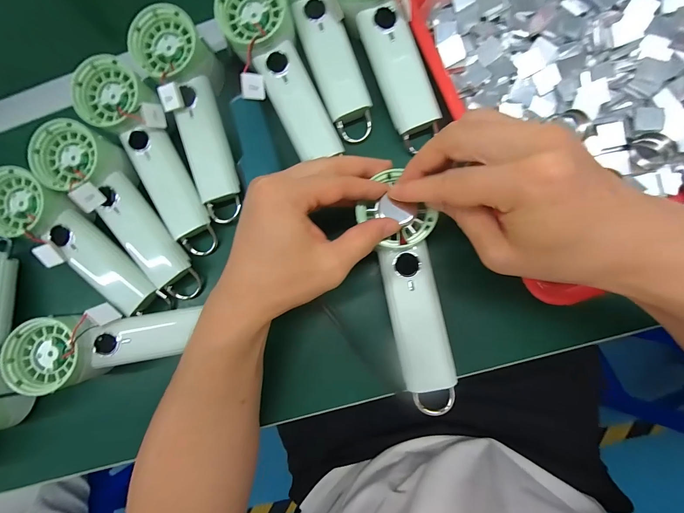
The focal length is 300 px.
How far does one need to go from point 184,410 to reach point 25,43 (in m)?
0.71

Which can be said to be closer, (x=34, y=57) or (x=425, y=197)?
(x=425, y=197)

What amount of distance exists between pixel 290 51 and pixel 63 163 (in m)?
0.23

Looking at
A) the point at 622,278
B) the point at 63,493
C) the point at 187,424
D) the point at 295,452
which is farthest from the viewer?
the point at 63,493

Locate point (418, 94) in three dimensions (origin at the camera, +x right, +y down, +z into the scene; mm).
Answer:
(69, -146, 271)

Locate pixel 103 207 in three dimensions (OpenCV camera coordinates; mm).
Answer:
(-225, -46, 282)

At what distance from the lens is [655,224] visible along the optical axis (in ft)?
0.52

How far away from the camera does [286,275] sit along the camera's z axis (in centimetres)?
18.1

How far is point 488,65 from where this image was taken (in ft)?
0.90

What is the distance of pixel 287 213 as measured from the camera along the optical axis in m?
0.18

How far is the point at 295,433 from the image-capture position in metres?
0.43

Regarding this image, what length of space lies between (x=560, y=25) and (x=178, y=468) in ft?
1.61

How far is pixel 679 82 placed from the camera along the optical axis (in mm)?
260

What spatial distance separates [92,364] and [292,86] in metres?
0.31

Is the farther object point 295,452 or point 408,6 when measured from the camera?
point 295,452

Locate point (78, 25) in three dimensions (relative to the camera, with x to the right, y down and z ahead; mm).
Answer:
(-545, -477, 621)

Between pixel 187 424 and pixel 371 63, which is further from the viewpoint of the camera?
pixel 371 63

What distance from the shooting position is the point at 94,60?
27.3 cm

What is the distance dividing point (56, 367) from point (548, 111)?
0.48 meters

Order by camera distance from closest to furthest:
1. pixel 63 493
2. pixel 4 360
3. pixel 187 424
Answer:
pixel 187 424, pixel 4 360, pixel 63 493

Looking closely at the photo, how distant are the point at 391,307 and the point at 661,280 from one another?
158 millimetres

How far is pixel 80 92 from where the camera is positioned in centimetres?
27.3

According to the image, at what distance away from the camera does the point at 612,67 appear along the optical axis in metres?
0.26
